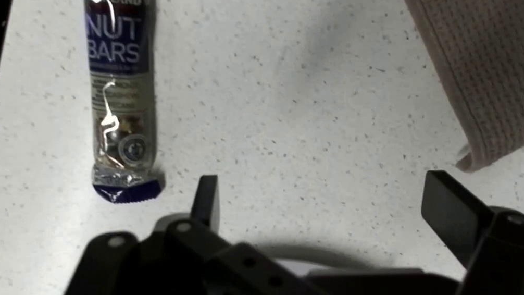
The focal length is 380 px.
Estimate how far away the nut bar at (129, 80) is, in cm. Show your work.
Physical size ≈ 3.6 cm
Edges: (90, 82), (154, 80)
Size in pixels = √((154 - 90)² + (82 - 80)²) = 64 px
Distance from the camera = focal length × physical size / size in pixels = 380 × 3.6 / 64 = 21.4 cm
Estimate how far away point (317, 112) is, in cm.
24.7
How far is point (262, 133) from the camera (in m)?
0.251
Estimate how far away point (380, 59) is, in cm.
23.5
